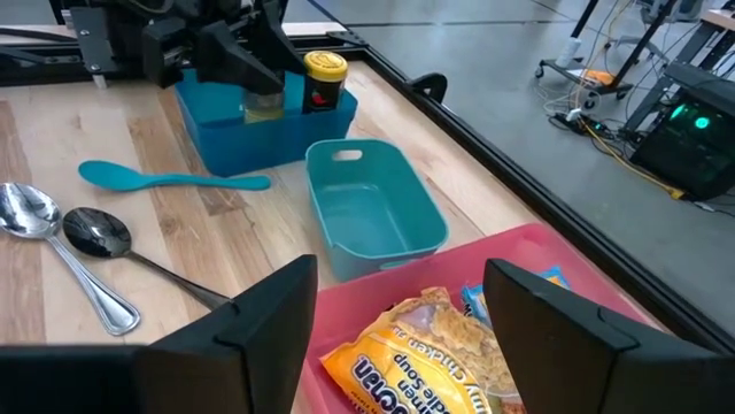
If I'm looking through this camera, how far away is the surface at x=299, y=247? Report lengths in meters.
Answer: 0.359 m
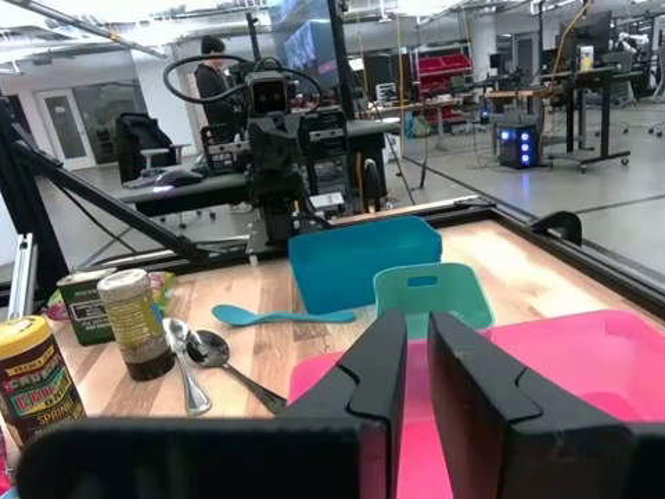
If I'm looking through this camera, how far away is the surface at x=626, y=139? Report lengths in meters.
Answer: 4.760 m
